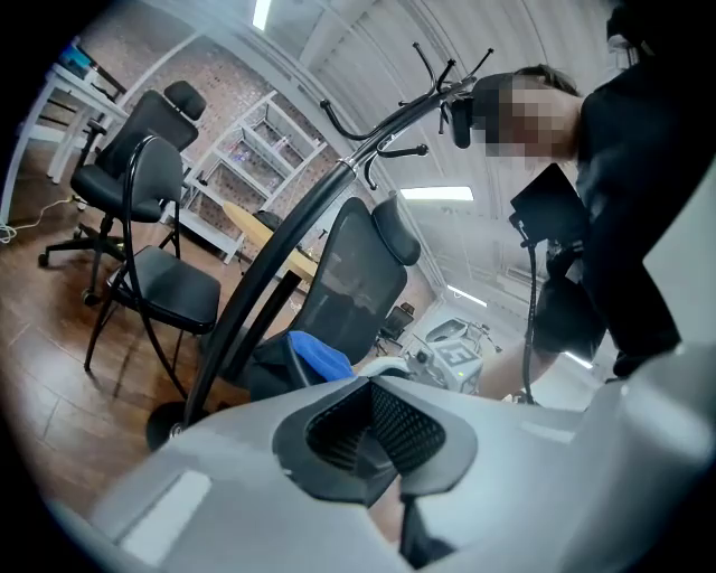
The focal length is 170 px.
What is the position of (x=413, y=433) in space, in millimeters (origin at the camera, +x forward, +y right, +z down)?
(66, 24, 69)

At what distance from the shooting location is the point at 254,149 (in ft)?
5.327

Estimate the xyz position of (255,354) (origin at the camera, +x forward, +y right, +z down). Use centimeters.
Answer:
(43.3, -32.0, 18.4)

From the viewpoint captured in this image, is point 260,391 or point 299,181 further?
point 299,181

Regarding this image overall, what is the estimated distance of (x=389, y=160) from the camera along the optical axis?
8.063 ft

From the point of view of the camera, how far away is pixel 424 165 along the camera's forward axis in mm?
2136

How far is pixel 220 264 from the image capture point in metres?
1.675

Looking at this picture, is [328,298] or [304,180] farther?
[304,180]

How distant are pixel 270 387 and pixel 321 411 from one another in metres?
0.398

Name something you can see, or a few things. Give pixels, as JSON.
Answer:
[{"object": "black folding chair", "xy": [156, 259]}]

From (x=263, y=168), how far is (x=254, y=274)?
2.602 meters

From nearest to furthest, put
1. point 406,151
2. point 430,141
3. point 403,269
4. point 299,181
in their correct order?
point 406,151, point 403,269, point 430,141, point 299,181

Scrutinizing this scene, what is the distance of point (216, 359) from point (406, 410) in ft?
1.358

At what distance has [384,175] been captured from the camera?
2.661 meters

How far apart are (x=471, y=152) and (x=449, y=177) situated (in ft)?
1.882

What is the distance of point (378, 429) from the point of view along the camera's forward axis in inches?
3.47

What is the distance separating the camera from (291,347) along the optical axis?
233mm

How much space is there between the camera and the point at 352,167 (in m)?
0.277
